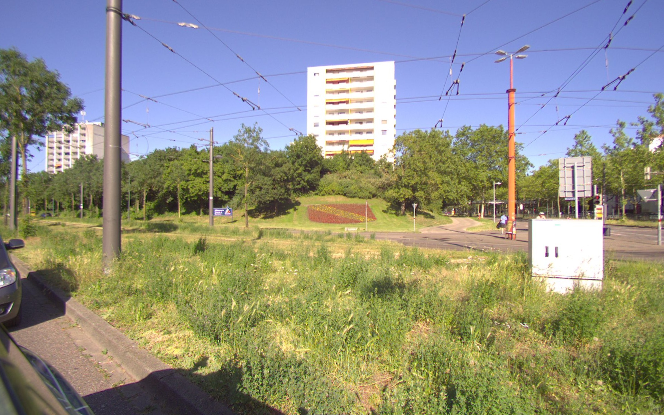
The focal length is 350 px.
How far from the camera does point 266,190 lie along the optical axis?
43.0 meters

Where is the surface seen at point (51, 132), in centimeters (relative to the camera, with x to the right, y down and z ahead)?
(-1231, -318, 1542)

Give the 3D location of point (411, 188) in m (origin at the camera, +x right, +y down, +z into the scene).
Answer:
(12.87, -2.70, 52.86)

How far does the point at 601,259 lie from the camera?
20.5 ft

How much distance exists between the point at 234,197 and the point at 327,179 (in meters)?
15.1

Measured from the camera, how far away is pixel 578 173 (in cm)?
2914

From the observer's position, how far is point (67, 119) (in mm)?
15487

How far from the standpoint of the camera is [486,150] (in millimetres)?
70135

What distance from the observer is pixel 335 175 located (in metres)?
58.5

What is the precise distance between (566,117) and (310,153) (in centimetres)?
4054

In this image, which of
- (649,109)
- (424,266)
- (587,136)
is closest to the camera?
(424,266)

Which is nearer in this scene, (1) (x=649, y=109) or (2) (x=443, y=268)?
(2) (x=443, y=268)

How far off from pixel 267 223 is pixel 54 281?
38859mm

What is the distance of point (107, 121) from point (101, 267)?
309 centimetres

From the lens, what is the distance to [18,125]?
1479 cm

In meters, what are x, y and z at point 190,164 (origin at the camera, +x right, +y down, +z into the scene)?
(-21.13, -6.39, 53.60)

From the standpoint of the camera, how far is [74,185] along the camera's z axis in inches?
2076

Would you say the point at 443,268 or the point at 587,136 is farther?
the point at 587,136

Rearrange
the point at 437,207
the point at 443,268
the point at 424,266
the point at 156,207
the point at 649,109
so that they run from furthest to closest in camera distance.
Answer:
the point at 156,207 > the point at 437,207 > the point at 649,109 > the point at 443,268 > the point at 424,266

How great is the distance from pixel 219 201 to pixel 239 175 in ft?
19.2

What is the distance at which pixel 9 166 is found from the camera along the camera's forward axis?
23765mm

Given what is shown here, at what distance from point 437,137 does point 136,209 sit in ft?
213

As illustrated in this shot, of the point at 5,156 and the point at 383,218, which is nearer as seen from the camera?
the point at 5,156
